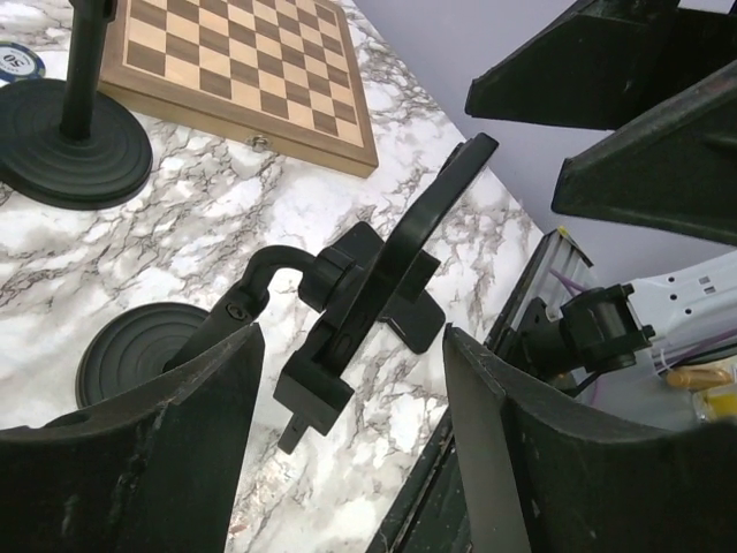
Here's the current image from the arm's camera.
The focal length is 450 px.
**Depth reading at the point at <703, 24>? I need it in m. Return JSON.**
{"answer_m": 0.169}

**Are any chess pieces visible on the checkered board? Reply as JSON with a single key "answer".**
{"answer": "no"}

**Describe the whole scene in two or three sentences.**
A marble-patterned table holds a wooden checkered board, a black stand with a clamp-like holder, and another black round-based stand beside part of a poker chip. Dark gripper fingers frame the view from the edges. Beyond the table's edge, on the right, there is a white and black robot arm or similar mechanism with some cables near it.

**From this vantage point, how far off is the point at <255, 535>? I need it in m. Return JSON.**
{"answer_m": 0.306}

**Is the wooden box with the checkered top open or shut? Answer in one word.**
Shut

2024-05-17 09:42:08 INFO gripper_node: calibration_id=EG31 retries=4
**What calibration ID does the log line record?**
The calibration ID recorded is EG31.

**What's the camera depth reading for the chessboard @ <242, 70>? I need it in m. Return JSON.**
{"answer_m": 0.461}

